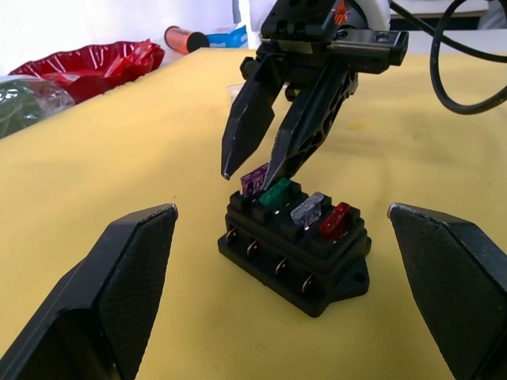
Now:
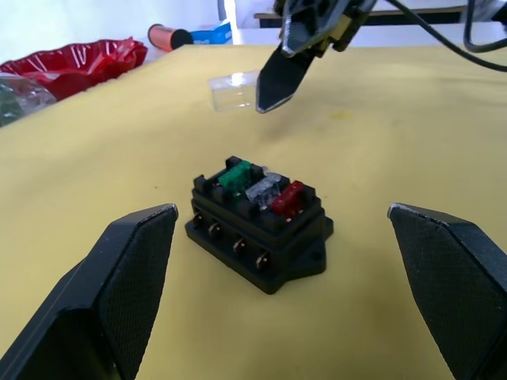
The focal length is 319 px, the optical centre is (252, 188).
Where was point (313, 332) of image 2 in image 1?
[363, 362]
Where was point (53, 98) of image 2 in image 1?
[72, 101]
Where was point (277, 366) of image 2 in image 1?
out of view
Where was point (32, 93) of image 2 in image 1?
[53, 95]
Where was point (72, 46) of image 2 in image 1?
[90, 47]
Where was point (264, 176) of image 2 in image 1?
[306, 196]
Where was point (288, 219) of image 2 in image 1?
[334, 242]
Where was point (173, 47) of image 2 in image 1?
[189, 50]
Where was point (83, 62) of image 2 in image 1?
[100, 64]
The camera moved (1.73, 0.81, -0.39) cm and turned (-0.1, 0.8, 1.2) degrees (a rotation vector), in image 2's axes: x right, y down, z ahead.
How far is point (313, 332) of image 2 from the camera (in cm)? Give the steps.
In image 1: (363, 362)
Lens distortion: small
With the camera's turn undone = (363, 362) rotated by (0.1, -0.8, -1.2) degrees = (362, 358)
Parallax in x = 362 - 313 = 49 px
Pixels from centre = 362 - 252 = 110 px
Depth = (focal length × move right - pixels from centre × move ahead) / parallax = (319 × 1.73 - 110 × (-0.39)) / 49 = (551.87 - (-42.9)) / 49 = 594.77 / 49 = 12.1 cm
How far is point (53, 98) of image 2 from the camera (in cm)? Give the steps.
In image 1: (72, 101)
Lens distortion: small
With the camera's turn undone = (72, 101) rotated by (0.1, -0.8, -1.2) degrees = (64, 104)
Parallax in x = 64 - 53 = 11 px
Pixels from centre = 64 - 252 = -188 px
Depth = (focal length × move right - pixels from centre × move ahead) / parallax = (319 × 1.73 - (-188) × (-0.39)) / 11 = (551.87 - 73.32) / 11 = 478.55 / 11 = 43.5 cm
